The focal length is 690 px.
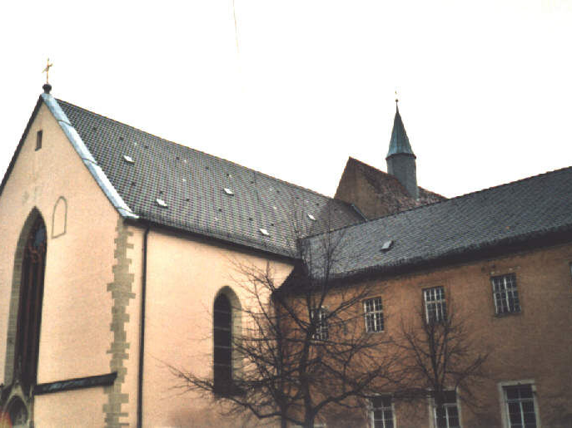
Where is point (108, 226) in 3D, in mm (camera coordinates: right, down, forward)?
(-5292, 373, 20637)

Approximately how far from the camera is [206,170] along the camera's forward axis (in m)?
28.4

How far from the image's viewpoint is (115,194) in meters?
21.1

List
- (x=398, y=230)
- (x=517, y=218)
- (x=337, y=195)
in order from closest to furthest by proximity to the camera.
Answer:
(x=517, y=218) → (x=398, y=230) → (x=337, y=195)

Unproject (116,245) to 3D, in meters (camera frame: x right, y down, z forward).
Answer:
(-4.91, 0.92, 20.09)

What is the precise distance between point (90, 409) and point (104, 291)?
330 cm

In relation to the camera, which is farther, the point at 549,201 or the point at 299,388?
the point at 549,201

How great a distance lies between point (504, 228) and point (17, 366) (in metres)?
15.8

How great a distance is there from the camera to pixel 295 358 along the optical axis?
60.3 ft

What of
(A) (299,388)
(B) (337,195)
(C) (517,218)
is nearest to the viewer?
(A) (299,388)

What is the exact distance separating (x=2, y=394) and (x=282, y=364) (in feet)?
32.7

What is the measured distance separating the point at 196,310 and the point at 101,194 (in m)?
4.69

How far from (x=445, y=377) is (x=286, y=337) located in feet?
15.5

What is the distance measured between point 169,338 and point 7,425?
5.70m

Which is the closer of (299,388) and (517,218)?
(299,388)

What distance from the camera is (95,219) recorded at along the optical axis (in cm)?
2115

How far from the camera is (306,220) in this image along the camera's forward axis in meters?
30.8

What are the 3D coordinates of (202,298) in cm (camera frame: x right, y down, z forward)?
(-269, 275, 2236)

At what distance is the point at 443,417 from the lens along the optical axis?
1944cm

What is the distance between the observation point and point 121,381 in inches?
735

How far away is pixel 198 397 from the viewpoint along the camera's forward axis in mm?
20858

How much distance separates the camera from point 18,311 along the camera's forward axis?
23057 millimetres
